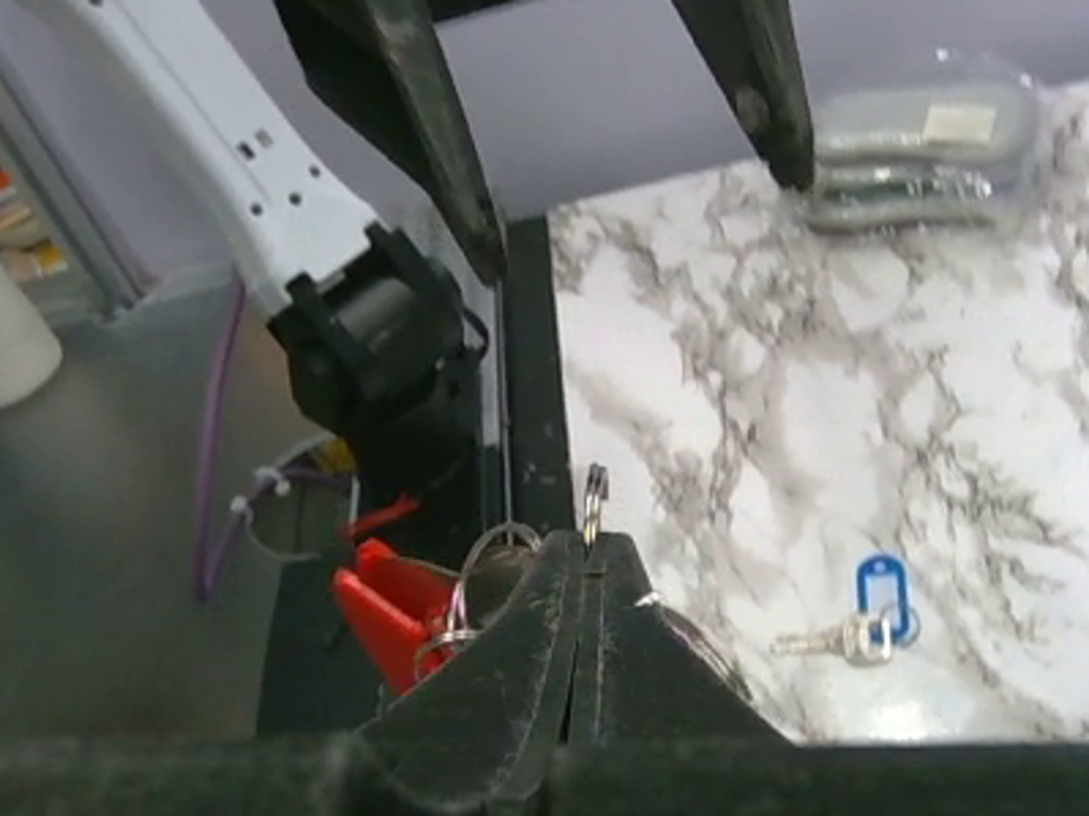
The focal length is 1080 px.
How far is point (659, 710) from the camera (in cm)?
8.6
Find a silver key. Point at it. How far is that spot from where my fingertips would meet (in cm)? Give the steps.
Where the fingertips would meet: at (591, 559), depth ~ 14.9 cm
Silver key: at (861, 637), depth ~ 48.2 cm
Ahead = object depth - fingertip depth = 48.2 - 14.9 = 33.3 cm
Right of the fingertips ~ 10.8 cm
Down from the fingertips ~ 7.9 cm
Straight-line distance = sqrt(ahead**2 + right**2 + down**2) = sqrt(33.3**2 + 10.8**2 + 7.9**2) = 35.9 cm
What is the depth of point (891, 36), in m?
0.775
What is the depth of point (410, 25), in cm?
15.6
